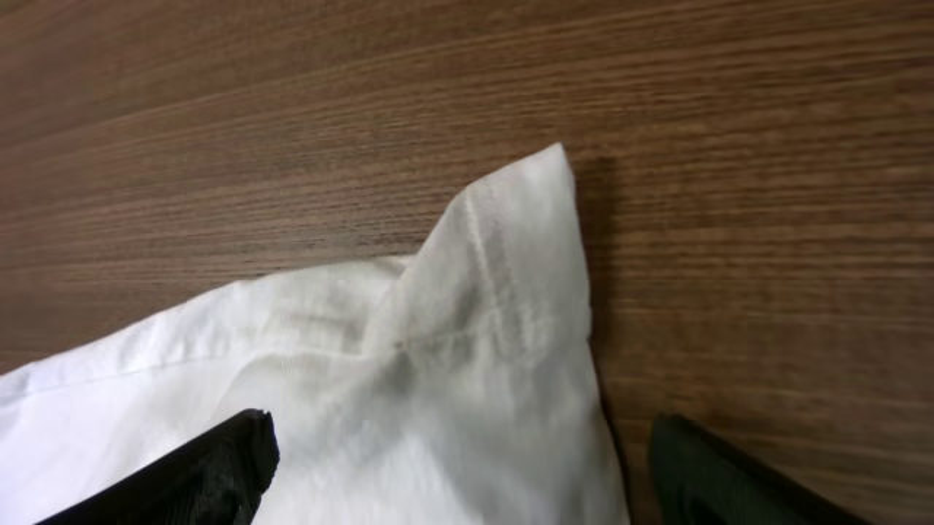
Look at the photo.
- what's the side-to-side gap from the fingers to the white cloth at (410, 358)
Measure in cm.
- Left by 1.4 cm.
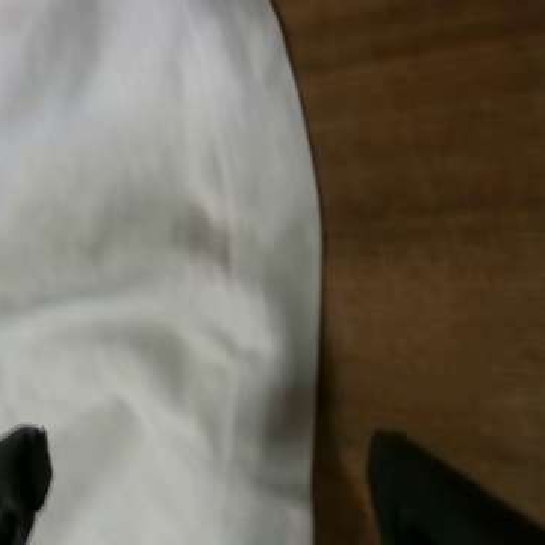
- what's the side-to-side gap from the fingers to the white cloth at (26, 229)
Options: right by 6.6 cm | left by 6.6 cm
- left by 6.6 cm
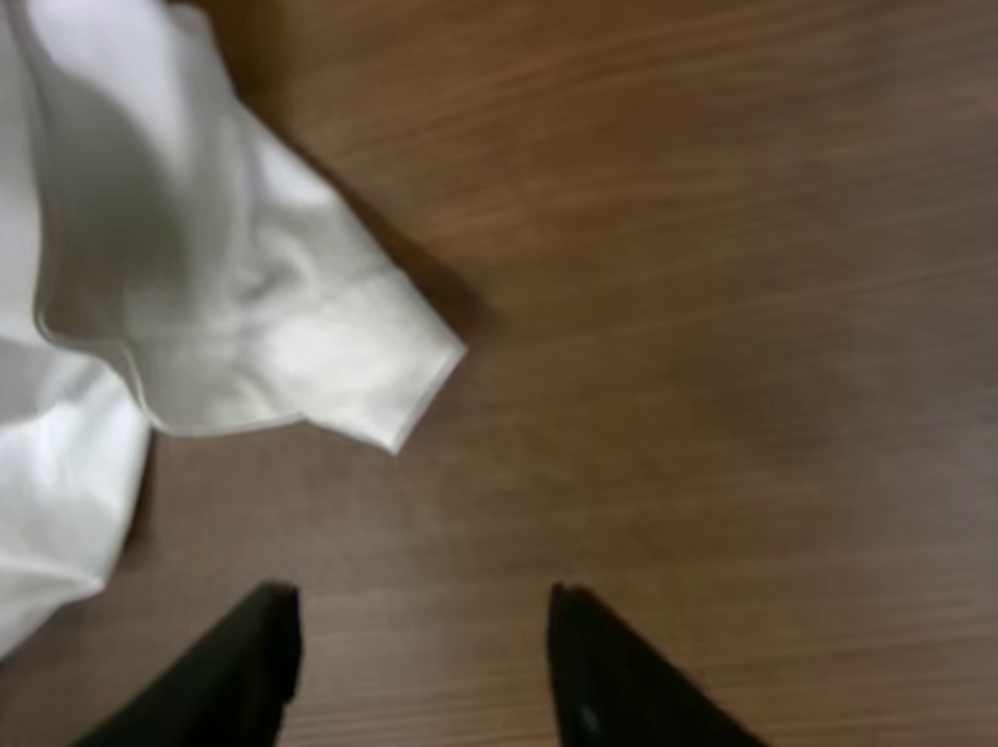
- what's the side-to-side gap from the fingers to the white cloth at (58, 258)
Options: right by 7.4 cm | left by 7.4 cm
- left by 7.4 cm
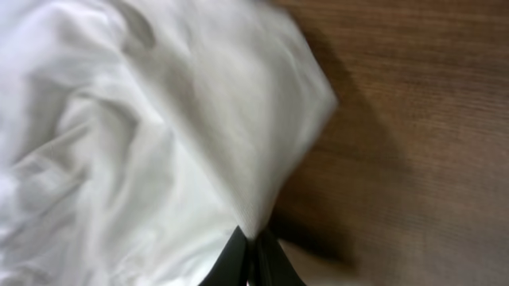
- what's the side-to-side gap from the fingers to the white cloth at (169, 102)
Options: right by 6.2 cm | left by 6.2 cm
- left by 6.2 cm
